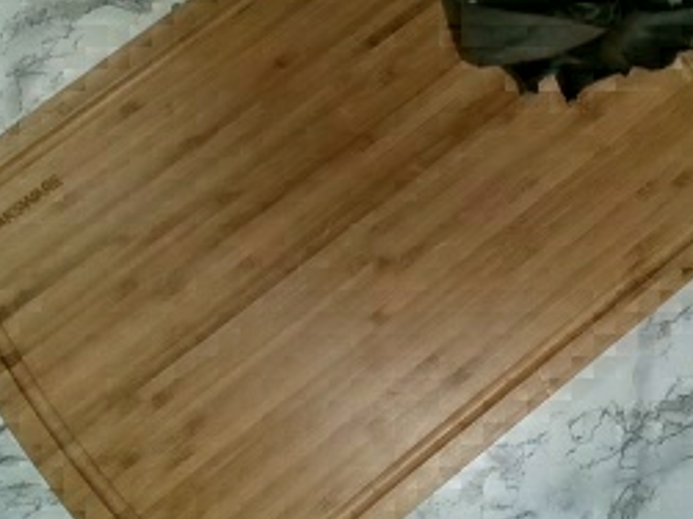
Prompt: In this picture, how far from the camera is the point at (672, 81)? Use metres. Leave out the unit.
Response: 0.462

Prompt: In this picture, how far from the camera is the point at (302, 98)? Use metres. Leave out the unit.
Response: 0.474

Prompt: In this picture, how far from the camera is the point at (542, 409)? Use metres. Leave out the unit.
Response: 0.458

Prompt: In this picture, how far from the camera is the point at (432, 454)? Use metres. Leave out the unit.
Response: 0.446

